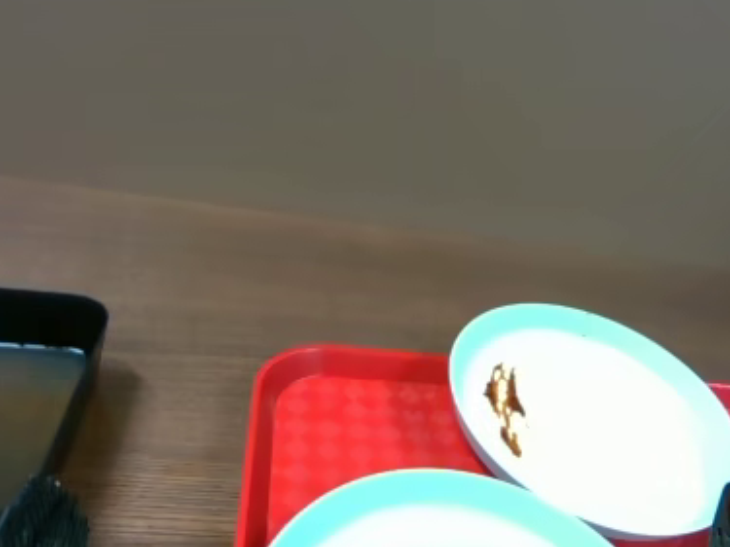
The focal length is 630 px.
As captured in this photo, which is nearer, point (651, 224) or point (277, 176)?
point (277, 176)

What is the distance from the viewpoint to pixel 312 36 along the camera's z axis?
0.541 m

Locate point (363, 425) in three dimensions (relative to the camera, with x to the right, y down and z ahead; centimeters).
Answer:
(-0.1, 8.8, 36.2)

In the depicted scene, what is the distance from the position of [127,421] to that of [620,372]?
0.315 metres

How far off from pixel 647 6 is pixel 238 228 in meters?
0.409

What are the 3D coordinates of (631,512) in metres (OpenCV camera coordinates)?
(0.146, 0.131, 0.332)

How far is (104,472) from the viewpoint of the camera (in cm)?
30.6

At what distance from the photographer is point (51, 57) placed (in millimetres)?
536

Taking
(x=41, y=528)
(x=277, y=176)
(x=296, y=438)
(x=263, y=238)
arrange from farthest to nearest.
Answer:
(x=277, y=176)
(x=263, y=238)
(x=296, y=438)
(x=41, y=528)

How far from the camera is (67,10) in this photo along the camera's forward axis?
52.0 cm

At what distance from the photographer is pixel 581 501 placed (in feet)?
1.094

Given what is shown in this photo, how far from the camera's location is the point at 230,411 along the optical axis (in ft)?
1.173

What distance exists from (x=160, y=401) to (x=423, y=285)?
24.7 cm

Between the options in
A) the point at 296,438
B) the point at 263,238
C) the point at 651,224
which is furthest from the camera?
the point at 651,224

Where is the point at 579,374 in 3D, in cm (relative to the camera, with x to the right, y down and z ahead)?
(14.7, 7.0, 42.5)

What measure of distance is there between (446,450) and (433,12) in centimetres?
36.9

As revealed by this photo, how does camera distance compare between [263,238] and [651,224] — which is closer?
[263,238]

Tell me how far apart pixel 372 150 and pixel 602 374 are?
0.295 m

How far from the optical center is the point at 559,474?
352mm

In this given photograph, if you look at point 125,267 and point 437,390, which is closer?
point 437,390

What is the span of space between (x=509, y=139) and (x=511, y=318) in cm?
23.4

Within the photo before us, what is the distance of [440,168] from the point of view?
24.00 inches

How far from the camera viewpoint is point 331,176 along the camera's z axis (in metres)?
0.604
